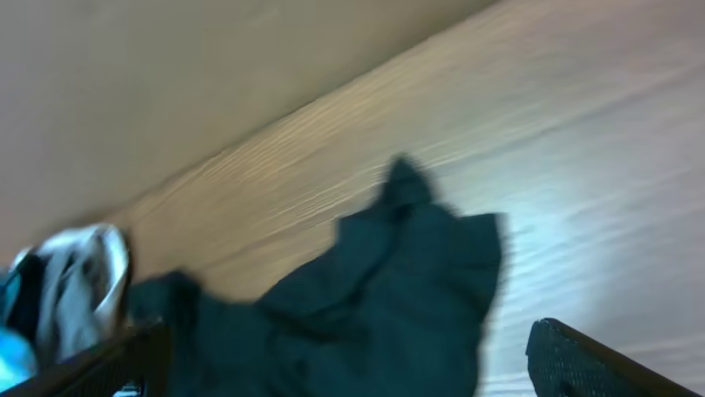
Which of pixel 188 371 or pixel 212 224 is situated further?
pixel 212 224

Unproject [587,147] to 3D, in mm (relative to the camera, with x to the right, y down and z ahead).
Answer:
(223, -49, 361)

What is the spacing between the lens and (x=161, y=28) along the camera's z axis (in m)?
0.380

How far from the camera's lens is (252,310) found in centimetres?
46.4

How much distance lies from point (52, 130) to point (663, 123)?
66.1cm

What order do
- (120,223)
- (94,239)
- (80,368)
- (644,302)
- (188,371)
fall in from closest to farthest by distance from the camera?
(80,368) → (644,302) → (188,371) → (94,239) → (120,223)

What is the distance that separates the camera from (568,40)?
15.45 inches

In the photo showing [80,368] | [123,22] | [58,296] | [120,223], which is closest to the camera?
[80,368]

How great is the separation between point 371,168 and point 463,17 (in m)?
0.213

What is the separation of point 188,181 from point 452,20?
0.455m

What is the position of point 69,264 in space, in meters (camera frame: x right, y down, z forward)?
(-0.418, 0.098, 0.554)

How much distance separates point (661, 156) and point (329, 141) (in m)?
0.348

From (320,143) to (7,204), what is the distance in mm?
506

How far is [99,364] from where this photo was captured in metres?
0.068

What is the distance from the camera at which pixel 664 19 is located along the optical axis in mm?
357

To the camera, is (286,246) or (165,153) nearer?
(286,246)

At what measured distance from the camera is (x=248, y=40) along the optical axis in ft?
1.384

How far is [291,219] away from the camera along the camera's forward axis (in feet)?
1.638

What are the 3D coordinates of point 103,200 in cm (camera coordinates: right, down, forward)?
(-42.4, 0.3, 64.0)

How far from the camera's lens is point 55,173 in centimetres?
53.8

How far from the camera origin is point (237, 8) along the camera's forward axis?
15.15 inches

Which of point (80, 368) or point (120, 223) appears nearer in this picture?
point (80, 368)

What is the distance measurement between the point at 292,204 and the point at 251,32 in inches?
8.37
